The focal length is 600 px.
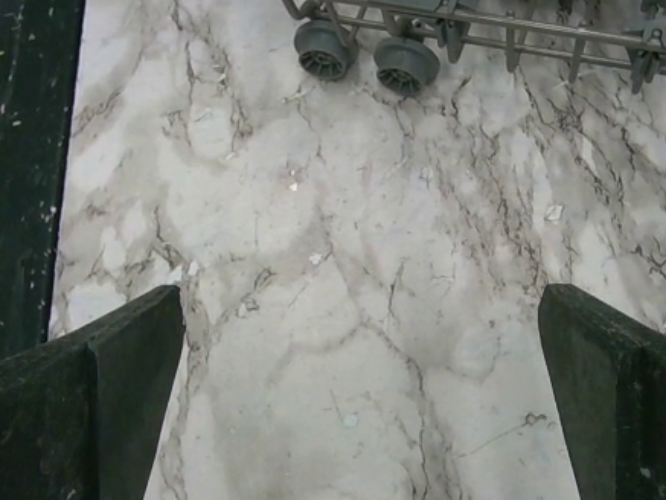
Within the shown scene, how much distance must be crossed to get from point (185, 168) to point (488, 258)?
0.589 feet

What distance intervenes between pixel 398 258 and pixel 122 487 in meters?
0.202

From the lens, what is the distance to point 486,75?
323 millimetres

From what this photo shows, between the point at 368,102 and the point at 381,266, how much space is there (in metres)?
0.096

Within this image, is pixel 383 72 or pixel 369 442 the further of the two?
pixel 383 72

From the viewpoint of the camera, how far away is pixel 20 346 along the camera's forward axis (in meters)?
0.343

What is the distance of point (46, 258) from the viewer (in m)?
0.358

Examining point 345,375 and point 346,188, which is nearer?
point 345,375

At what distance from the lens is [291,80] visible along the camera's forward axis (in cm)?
35.3

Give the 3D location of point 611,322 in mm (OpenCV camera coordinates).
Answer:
(53, 14, 110)

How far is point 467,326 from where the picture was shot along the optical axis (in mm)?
285

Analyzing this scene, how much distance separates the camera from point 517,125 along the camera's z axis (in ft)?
1.016

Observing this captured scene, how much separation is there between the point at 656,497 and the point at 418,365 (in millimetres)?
200

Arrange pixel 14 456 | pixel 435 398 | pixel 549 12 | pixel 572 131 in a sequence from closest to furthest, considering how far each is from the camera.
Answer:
pixel 14 456, pixel 435 398, pixel 572 131, pixel 549 12

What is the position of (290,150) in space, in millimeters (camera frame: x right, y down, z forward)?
(-24, -56, 339)

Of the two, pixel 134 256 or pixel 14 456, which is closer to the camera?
pixel 14 456

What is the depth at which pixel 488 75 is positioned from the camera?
32.3cm

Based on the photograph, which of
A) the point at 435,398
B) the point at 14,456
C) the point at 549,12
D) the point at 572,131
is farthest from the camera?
the point at 549,12

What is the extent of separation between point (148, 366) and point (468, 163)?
221 mm

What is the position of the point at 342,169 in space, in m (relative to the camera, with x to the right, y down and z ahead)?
(0.005, -0.044, 0.327)

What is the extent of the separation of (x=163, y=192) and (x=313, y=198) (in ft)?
0.292

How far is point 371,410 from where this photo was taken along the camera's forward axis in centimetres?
28.5

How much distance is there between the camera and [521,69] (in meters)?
0.319
